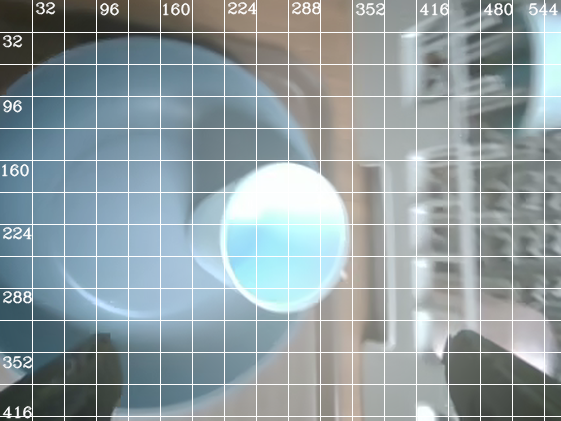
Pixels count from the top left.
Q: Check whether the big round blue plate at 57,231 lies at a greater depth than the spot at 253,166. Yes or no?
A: no
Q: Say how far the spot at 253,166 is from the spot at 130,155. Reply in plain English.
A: Approximately 8.1 centimetres.
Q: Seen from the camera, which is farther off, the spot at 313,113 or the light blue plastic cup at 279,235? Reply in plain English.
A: The spot at 313,113, by depth.
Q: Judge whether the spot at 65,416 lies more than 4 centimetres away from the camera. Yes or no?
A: yes
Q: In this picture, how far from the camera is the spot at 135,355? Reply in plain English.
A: It's roughly 24.7 centimetres from the lens.
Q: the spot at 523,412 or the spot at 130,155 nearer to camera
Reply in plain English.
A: The spot at 523,412 is closer to the camera.
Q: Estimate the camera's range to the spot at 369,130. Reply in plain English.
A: Roughly 35.4 centimetres.
